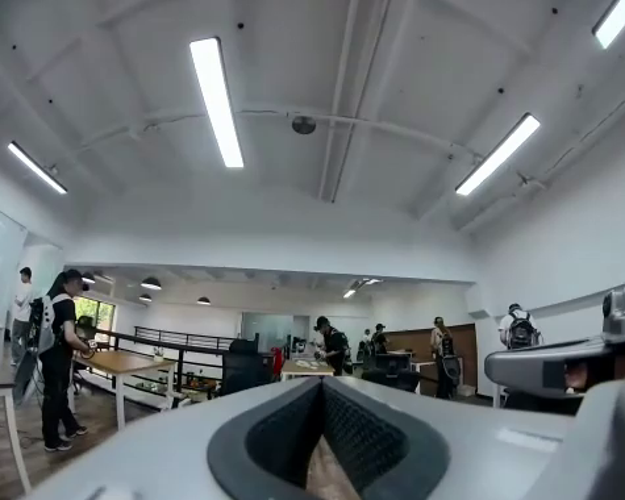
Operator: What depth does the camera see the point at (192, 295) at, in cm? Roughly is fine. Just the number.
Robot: 534
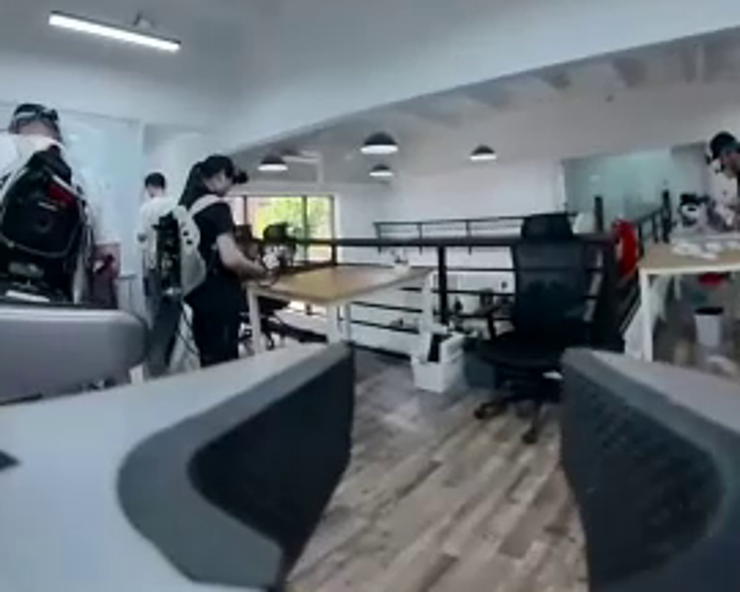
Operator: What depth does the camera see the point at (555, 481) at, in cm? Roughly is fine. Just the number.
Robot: 186
